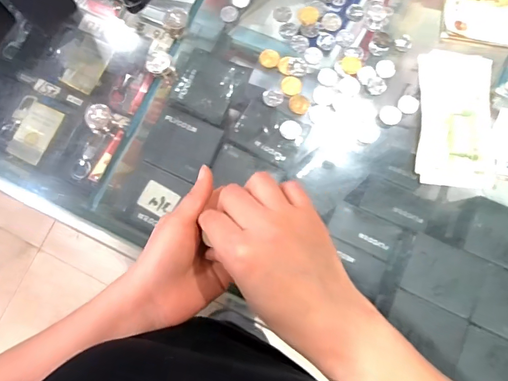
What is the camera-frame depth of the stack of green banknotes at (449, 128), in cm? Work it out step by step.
Edge pixels: (459, 52), (454, 188)
Actual size across the view: about 12.9 cm
Size in pixels = sqrt((459 - 454)^2 + (188 - 52)^2) = 136 px
Focal length: about 390 px
Distance = focal length * actual size / size in pixels = 390 * 12.9 / 136 = 37.0 cm
